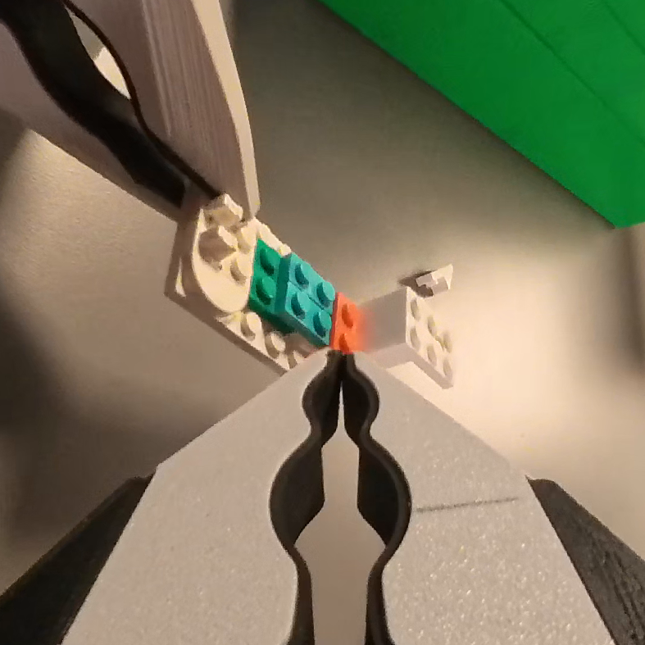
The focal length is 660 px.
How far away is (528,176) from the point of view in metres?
0.35

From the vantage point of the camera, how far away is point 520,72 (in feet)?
0.95

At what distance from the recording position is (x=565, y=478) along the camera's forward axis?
305mm

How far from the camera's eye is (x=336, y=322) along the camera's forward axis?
156 millimetres

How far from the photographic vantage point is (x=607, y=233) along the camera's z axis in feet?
1.34

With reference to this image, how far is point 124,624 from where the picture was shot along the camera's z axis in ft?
0.23
